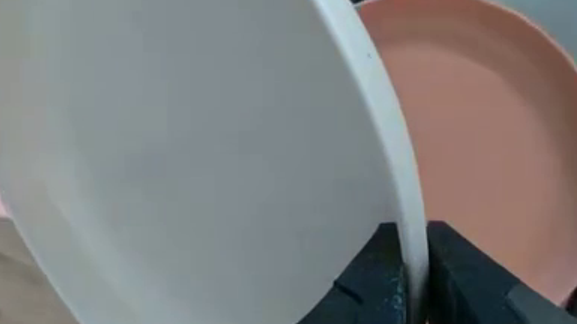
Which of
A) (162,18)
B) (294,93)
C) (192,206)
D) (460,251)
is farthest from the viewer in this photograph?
(192,206)

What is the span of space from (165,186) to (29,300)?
36.7 cm

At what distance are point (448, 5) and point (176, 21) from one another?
0.182m

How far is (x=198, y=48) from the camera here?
0.437ft

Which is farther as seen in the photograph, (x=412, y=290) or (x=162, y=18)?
(x=162, y=18)

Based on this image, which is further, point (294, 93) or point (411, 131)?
point (411, 131)

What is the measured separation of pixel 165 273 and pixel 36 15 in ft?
0.305

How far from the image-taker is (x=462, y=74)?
0.275 metres

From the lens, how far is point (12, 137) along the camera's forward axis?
191 millimetres

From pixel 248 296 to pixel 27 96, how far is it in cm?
10.4

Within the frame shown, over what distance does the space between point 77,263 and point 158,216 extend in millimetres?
43

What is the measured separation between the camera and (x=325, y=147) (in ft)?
0.378

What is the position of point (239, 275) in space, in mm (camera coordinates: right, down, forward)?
(-15, 35, 156)

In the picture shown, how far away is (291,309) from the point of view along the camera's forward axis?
0.472ft

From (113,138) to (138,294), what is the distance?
0.187ft

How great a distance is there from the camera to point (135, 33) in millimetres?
147

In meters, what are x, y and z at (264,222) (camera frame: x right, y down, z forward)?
(-0.006, 0.017, 0.142)

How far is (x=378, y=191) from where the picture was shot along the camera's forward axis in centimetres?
10.8

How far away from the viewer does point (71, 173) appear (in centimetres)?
18.8

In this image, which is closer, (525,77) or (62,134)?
(62,134)

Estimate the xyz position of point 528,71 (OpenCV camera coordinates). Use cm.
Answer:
(13.7, -5.2, 26.1)

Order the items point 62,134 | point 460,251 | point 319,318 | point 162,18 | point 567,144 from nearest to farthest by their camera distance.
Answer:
point 319,318 → point 460,251 → point 162,18 → point 62,134 → point 567,144

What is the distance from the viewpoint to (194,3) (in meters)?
0.127
